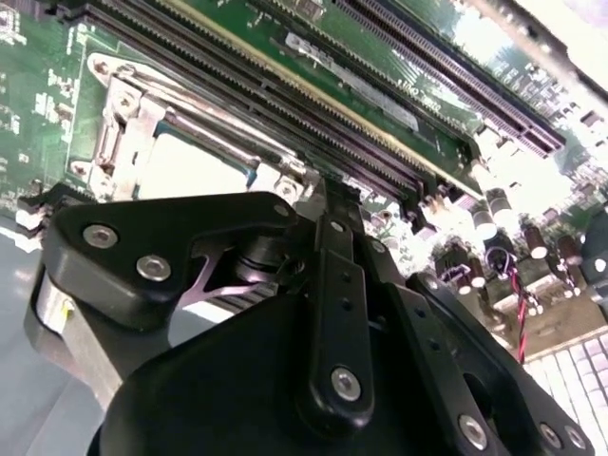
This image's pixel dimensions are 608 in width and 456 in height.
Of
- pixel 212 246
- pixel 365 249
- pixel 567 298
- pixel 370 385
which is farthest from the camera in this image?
pixel 567 298

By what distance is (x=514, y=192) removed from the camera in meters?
0.15

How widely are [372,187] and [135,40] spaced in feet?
0.33

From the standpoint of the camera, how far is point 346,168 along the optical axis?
149 millimetres

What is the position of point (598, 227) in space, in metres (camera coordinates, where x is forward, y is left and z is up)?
(0.152, -0.121, -0.001)

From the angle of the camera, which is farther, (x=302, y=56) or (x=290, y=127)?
(x=290, y=127)

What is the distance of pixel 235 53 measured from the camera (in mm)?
125

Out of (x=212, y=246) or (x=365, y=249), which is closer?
(x=212, y=246)

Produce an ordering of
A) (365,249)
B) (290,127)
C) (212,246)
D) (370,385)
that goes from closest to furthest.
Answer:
(370,385) < (212,246) < (365,249) < (290,127)

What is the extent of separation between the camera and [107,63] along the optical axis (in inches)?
5.24

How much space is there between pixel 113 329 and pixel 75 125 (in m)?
0.12

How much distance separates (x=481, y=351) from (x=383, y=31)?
9.0 centimetres

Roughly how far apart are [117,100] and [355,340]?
12.3 cm

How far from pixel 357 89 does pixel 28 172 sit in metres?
0.16

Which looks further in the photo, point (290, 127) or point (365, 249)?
point (290, 127)

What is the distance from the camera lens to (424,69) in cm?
11.2

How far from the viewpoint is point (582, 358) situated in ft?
0.49

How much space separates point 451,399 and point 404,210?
9.0 centimetres

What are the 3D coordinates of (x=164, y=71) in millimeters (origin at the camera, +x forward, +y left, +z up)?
(132, 49, 54)

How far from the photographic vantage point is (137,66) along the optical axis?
13.2cm

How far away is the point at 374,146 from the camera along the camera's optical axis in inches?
5.49

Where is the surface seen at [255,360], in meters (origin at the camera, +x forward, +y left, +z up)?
(0.068, 0.009, -0.024)

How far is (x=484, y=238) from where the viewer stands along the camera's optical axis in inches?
6.57
